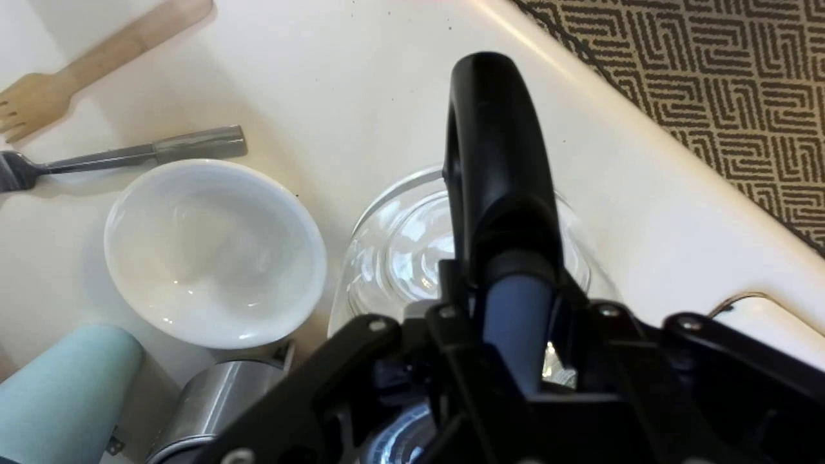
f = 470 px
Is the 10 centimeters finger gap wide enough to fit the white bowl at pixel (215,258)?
no
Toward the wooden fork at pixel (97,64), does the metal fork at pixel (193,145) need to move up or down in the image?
up
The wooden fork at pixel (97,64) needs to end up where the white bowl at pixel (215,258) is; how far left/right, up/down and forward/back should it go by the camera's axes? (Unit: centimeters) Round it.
right by 5, down by 12, forward by 6
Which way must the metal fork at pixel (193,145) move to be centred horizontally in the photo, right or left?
right
